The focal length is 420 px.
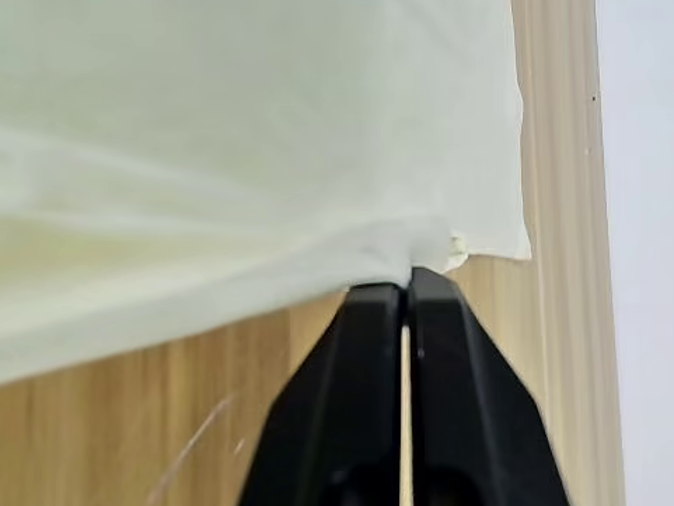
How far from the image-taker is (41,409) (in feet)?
0.385

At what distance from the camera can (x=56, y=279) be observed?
0.125m

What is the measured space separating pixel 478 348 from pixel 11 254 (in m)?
0.121

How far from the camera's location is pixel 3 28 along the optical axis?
122 millimetres

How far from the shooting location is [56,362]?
0.401 feet

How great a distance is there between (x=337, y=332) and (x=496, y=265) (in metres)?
0.231

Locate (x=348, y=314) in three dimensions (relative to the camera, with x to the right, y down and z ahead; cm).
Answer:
(0.2, 1.1, 7.5)

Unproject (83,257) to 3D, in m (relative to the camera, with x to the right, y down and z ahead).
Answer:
(-0.073, 0.001, 0.129)

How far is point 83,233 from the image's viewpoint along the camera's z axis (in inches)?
5.06

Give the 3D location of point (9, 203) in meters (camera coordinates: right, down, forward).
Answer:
(-0.086, -0.013, 0.118)

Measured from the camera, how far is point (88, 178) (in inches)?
5.19

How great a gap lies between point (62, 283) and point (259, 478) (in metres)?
0.098

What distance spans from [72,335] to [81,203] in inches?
1.49

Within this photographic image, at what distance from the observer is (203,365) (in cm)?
12.8

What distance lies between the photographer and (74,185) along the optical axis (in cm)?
12.9

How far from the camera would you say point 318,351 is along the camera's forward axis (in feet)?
0.228

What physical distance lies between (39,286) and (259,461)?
97 mm
